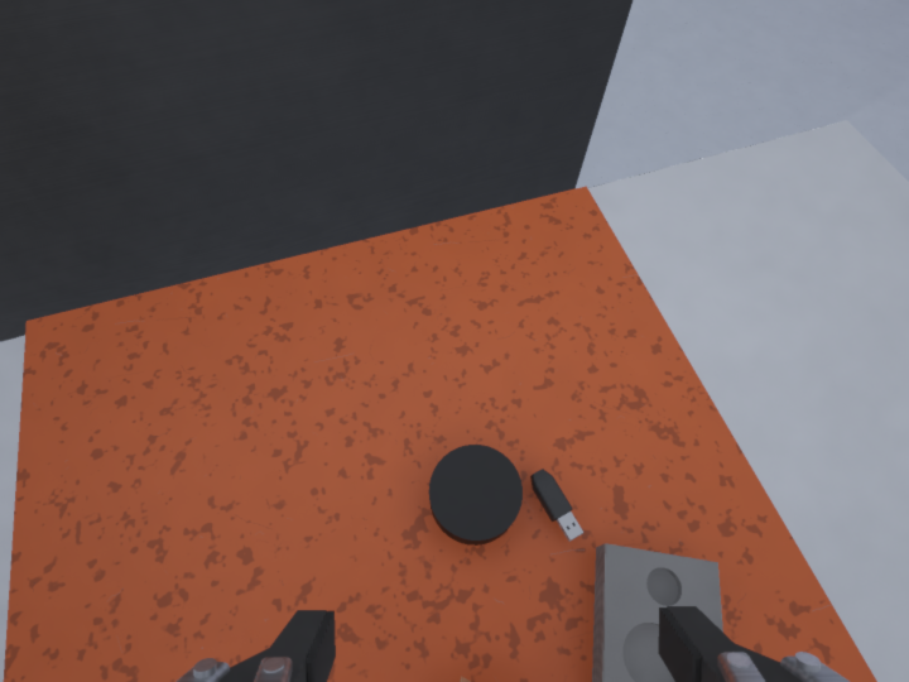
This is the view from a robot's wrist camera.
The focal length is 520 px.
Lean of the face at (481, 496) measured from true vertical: 90°
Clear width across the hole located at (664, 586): 16 millimetres
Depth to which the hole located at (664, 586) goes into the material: 5 millimetres
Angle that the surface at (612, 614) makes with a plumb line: 90°
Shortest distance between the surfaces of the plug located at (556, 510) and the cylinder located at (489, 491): 8 millimetres
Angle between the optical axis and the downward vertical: 28°
